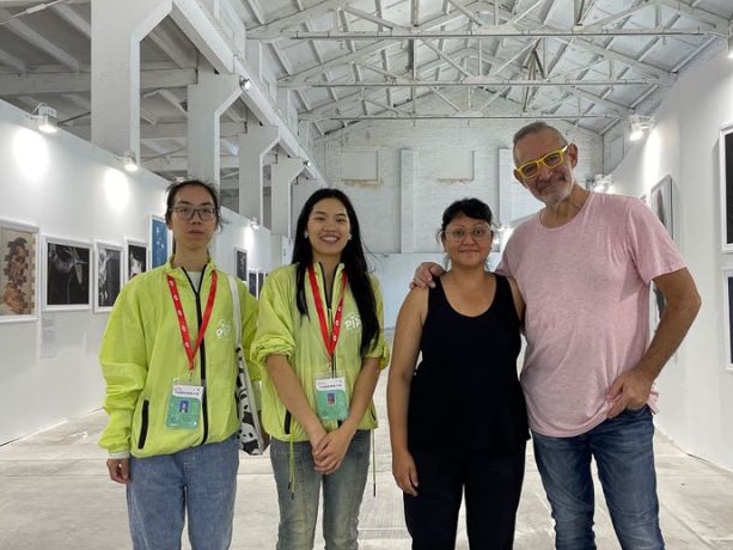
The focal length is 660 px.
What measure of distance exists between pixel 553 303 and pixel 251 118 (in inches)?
579

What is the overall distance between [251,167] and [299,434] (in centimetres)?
1444

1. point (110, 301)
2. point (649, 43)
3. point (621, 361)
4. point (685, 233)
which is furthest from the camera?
point (649, 43)

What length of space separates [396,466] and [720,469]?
4.04 metres

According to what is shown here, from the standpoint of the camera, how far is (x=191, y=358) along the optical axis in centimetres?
223

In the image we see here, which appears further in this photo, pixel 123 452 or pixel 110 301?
pixel 110 301

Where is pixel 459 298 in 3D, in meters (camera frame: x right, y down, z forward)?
(0.32, 0.08, 2.23)

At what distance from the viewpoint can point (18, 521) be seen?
4.14 m

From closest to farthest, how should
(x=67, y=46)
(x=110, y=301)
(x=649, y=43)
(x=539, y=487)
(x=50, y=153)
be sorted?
(x=539, y=487) → (x=50, y=153) → (x=110, y=301) → (x=67, y=46) → (x=649, y=43)

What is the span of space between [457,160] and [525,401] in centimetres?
2181

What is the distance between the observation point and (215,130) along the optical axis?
492 inches

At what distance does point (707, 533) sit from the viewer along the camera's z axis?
12.1ft

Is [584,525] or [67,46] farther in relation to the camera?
[67,46]

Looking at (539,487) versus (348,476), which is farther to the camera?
(539,487)

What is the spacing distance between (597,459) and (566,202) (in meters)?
0.91

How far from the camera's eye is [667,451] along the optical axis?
5808mm

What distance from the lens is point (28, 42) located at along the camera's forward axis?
1235 centimetres

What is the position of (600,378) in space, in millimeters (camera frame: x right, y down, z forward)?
(772, 340, 2137)

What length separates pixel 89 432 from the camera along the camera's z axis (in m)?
6.81

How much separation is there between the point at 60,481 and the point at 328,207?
390 cm

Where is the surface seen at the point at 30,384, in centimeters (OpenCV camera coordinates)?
(-336, 110, 674)

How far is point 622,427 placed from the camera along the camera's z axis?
2153 millimetres

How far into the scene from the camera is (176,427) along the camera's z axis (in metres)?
2.16
